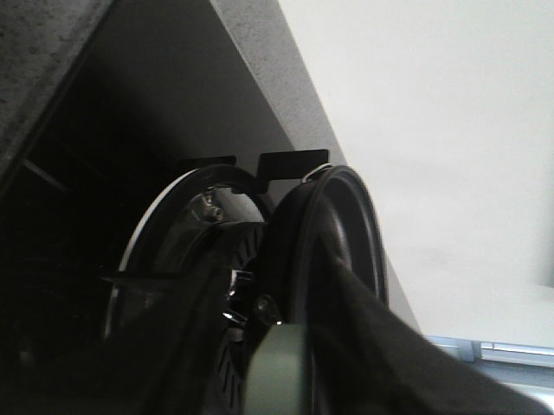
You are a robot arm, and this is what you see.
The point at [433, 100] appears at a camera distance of 43.7 centimeters.
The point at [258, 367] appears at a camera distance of 9.0 centimeters.
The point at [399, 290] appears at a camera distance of 89.5 centimeters.
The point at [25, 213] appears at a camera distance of 15.8 centimeters.
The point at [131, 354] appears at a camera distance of 6.7 centimeters.
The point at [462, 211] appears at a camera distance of 60.8 centimeters.
